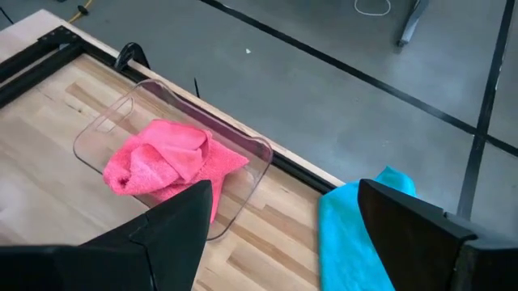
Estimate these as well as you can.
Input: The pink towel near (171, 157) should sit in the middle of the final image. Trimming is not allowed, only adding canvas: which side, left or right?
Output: left
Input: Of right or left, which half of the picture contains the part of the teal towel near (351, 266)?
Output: right
